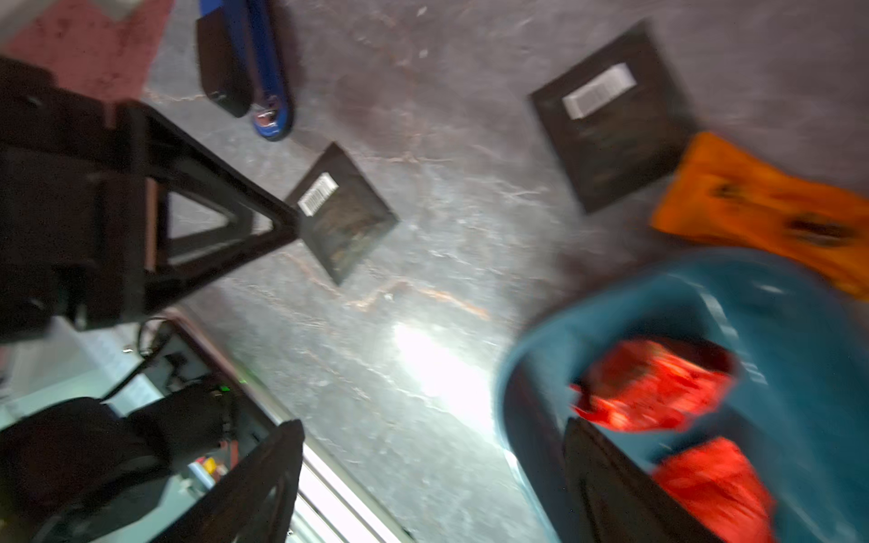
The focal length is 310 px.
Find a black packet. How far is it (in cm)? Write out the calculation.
Location: (620, 127)
Edges: (585, 59), (650, 183)
Size in pixels = √((650 − 585)² + (183 − 59)²) = 140 px
Physical size ≈ 9.0 cm
Distance = focal length × physical size / size in pixels = 310 × 9.0 / 140 = 19.9 cm
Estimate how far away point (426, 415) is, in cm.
25.8
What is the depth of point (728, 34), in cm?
18.9
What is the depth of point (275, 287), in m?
0.290
